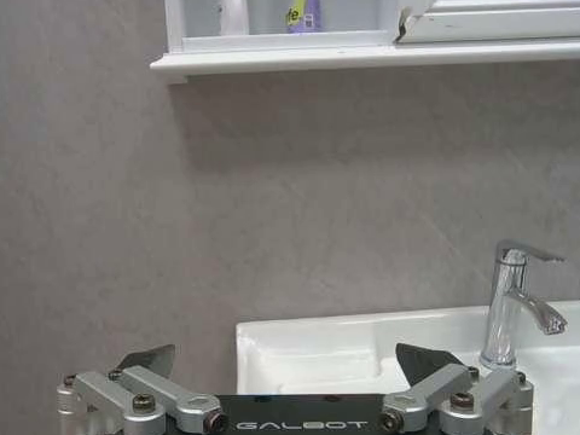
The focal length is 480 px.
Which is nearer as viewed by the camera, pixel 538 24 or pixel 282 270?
pixel 538 24

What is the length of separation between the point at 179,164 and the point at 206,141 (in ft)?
0.167

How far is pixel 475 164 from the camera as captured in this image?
2.394 feet

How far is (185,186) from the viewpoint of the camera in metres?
0.689

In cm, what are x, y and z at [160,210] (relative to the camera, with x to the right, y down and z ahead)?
(-19.2, -1.0, 69.2)

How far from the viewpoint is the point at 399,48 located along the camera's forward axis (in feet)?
1.898

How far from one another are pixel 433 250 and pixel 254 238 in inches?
10.91

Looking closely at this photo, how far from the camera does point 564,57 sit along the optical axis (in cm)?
60.8

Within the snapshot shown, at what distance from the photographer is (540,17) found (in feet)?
1.934

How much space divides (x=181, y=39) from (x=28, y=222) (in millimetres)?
353

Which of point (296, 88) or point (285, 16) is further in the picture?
point (296, 88)

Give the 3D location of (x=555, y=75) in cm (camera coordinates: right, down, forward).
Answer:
(38.3, -20.5, 72.0)

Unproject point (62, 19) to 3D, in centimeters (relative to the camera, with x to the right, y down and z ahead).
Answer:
(-30.8, -26.7, 63.6)

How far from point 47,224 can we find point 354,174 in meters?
0.458

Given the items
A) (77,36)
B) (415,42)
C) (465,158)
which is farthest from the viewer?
(465,158)

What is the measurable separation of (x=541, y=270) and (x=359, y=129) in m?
0.373

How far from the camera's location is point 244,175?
0.695 metres

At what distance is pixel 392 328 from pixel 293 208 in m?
0.240

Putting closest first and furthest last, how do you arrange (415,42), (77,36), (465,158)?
(415,42)
(77,36)
(465,158)

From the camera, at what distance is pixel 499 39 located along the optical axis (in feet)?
1.945

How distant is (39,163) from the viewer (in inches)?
26.09

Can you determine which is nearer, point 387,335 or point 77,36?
point 77,36

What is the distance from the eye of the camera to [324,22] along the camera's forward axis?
26.50 inches
